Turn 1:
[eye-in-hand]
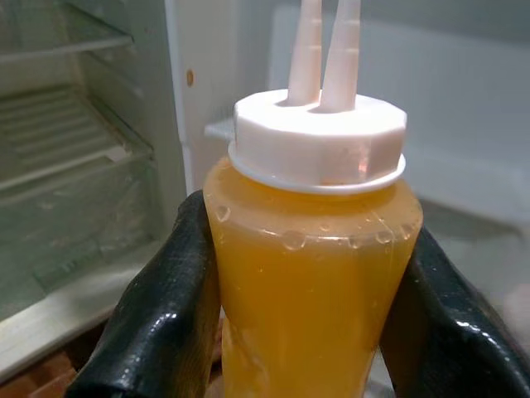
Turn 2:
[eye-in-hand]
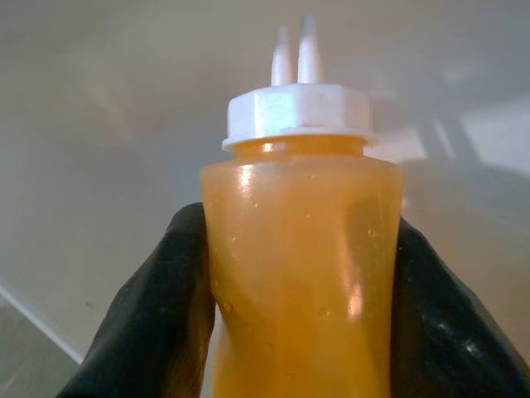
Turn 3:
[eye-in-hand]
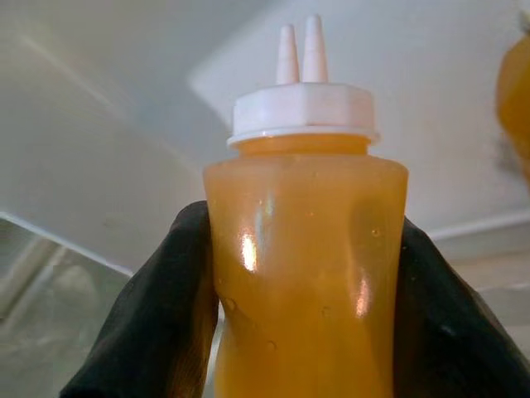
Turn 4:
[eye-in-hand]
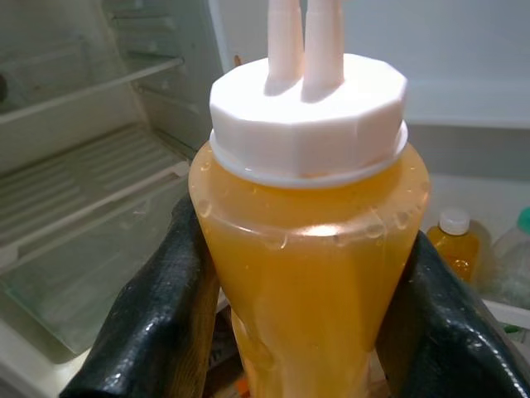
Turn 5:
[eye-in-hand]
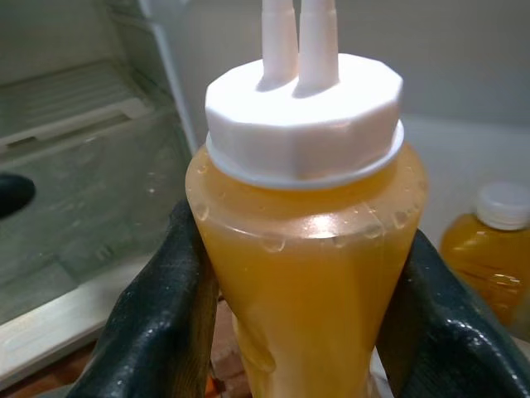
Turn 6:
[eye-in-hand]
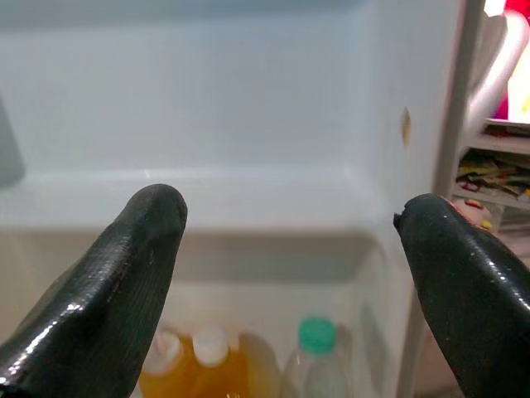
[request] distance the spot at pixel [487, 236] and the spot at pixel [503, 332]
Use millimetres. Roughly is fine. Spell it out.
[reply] Twenty-two millimetres
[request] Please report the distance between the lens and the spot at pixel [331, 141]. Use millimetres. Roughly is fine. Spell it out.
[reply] Two hundred nineteen millimetres
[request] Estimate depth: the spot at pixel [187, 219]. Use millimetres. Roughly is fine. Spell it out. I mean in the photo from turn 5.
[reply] Seventy-one millimetres
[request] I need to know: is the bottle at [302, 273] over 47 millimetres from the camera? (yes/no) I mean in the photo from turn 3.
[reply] Yes
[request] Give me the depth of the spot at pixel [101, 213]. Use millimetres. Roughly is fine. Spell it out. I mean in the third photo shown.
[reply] One hundred ninety-seven millimetres
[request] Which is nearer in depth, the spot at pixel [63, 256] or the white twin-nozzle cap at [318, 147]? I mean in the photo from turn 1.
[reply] The white twin-nozzle cap at [318, 147]
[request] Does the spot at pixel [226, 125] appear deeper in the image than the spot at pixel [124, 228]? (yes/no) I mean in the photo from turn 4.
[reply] No
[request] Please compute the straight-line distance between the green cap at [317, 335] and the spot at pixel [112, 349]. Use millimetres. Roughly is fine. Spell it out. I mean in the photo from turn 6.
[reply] Two hundred twenty millimetres
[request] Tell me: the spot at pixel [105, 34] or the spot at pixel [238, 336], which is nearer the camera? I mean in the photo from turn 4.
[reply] The spot at pixel [238, 336]
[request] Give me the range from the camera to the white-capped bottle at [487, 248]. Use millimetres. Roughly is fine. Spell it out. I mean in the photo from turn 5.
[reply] Two hundred one millimetres
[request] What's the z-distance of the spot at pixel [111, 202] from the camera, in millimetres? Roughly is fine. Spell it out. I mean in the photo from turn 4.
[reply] Five hundred twelve millimetres
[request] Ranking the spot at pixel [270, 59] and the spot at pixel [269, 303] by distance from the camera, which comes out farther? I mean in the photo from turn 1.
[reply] The spot at pixel [270, 59]
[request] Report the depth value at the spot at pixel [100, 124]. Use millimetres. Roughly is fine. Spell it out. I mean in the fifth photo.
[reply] Four hundred thirty-seven millimetres
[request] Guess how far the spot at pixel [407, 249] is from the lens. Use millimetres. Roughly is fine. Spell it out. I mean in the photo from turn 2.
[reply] Seventy-one millimetres
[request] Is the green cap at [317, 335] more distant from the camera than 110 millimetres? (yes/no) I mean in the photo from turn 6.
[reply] Yes
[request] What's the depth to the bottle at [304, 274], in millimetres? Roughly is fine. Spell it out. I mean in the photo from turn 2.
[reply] Sixty-six millimetres
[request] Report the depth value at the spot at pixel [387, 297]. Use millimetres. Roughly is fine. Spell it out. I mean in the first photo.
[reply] Sixty-seven millimetres
